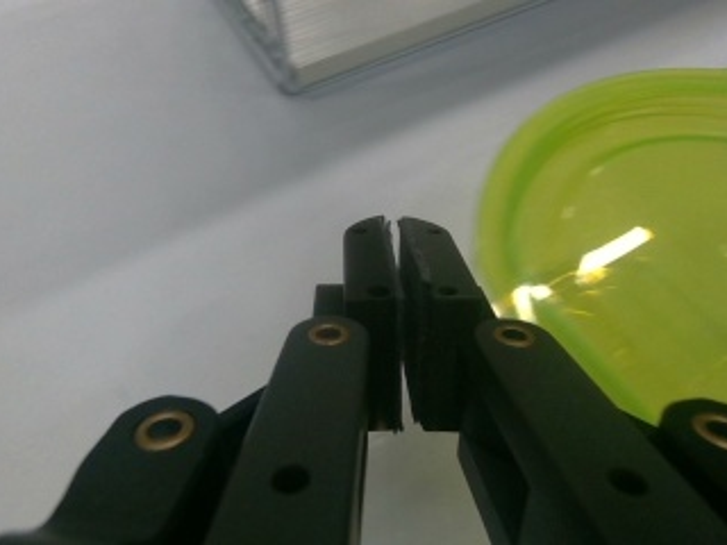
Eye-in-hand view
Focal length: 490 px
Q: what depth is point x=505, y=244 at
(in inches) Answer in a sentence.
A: It's about 6.6 in away.
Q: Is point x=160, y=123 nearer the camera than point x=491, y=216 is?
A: No
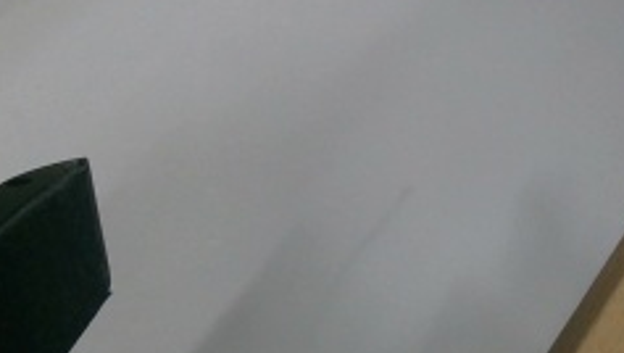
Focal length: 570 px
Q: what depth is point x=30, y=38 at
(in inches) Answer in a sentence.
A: It's about 7.1 in away.
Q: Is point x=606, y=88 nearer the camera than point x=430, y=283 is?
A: No
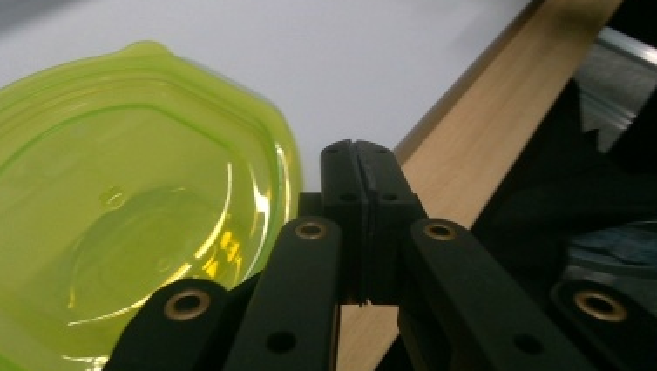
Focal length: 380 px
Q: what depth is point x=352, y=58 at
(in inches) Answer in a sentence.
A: It's about 9.4 in away.
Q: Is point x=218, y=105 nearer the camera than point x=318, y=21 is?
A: Yes
